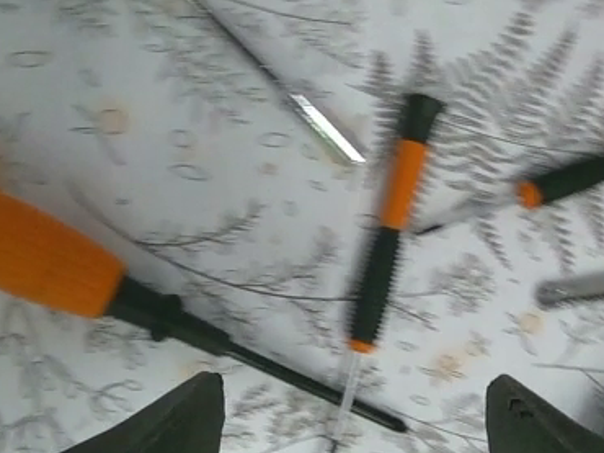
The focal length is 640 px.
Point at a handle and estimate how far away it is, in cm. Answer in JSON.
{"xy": [423, 108], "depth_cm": 22.6}
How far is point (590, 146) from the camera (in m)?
0.264
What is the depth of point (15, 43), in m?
0.192
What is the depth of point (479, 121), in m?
0.246
